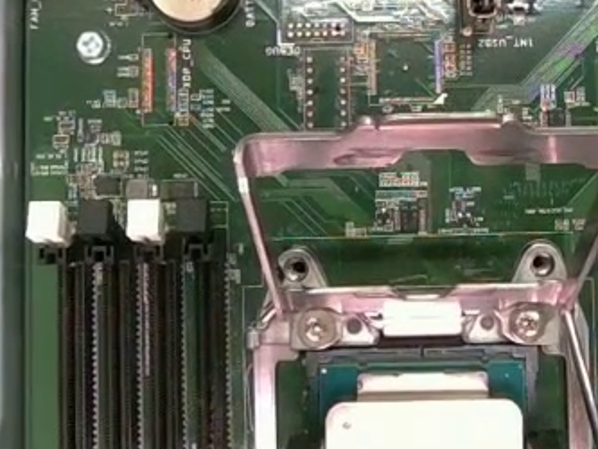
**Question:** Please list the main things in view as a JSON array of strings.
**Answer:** ["green circuit board", "processor", "metal socket frame", "memory slots", "coin cell battery", "screws"]

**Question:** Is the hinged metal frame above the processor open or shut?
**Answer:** The hinged metal frame is open.

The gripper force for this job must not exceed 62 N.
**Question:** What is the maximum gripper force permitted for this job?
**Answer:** The maximum permitted gripper force is 62 N.

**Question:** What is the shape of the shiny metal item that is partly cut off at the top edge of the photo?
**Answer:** It is round, like a coin.

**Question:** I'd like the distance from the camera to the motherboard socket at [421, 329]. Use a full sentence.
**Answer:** In camera coordinates, the motherboard socket at [421, 329] has a depth of 0.156 m.

